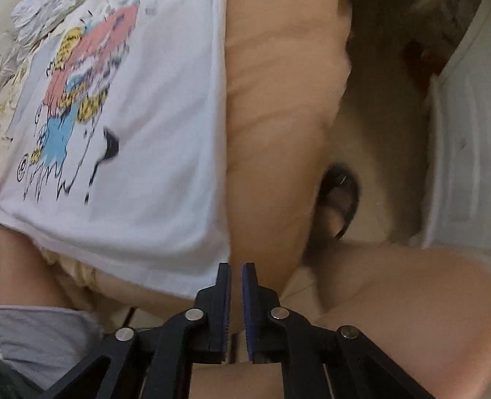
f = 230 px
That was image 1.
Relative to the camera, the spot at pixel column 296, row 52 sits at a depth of 16 cm.
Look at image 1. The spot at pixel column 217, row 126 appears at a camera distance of 16 cm.
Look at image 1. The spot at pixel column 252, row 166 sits 16 cm from the camera.
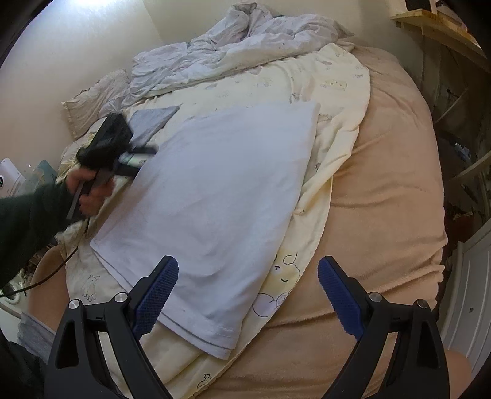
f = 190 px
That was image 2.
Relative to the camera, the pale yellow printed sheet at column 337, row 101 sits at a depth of 29 cm.
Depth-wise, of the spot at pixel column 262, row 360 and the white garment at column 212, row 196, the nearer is the spot at pixel column 262, row 360.
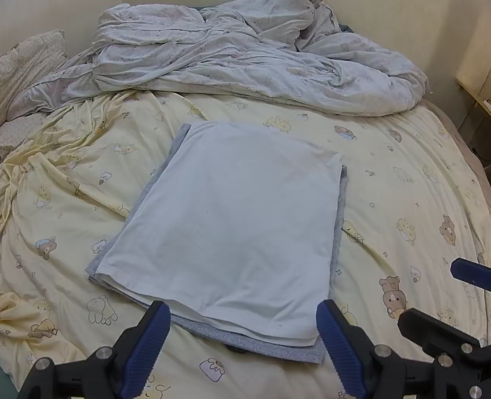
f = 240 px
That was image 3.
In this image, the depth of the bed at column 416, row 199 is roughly 39 cm.
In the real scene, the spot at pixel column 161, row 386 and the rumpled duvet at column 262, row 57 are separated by 79 cm, point to point.
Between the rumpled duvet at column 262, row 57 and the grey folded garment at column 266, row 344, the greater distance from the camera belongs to the rumpled duvet.
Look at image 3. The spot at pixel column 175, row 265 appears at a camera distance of 29 cm.
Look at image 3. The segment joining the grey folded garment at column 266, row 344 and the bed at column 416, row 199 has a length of 40 cm.
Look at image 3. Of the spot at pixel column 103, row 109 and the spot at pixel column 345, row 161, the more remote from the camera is the spot at pixel column 103, row 109.
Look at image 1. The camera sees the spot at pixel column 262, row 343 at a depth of 7 cm.
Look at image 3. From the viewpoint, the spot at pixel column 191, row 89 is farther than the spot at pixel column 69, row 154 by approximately 15 cm.
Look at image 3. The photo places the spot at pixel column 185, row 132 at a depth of 46 cm.
